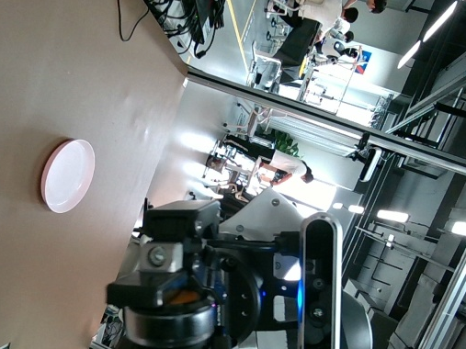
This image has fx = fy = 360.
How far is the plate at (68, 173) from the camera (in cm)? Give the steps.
Actual size ≈ 18.4 cm
Edge pixels: (55, 211), (79, 139)
Apparent size = √((79 − 55)² + (211 − 139)²) = 76 px
Depth = focal length × actual size ÷ apparent size = 360 × 18.4 ÷ 76 = 87.2 cm
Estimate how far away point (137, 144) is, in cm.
119.0
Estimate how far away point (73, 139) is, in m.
0.834
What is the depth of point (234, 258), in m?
0.236
